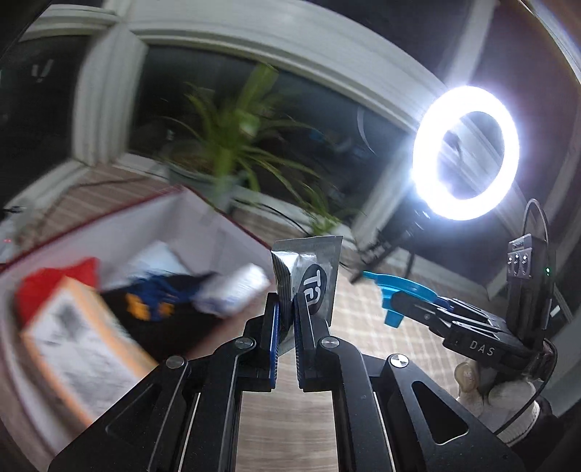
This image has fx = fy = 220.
In this picture, how far from the camera is the spot at pixel x=433, y=175? Answer: Its depth is about 304 millimetres.
In this picture, how far from the camera is the spot at pixel x=346, y=354? Answer: Its depth is about 71 millimetres.
In this picture, how far from the camera is the spot at pixel x=417, y=344? Answer: Its depth is about 364 millimetres.
In this picture, how far from the camera is the spot at pixel x=333, y=224? Answer: Its depth is about 422 millimetres.
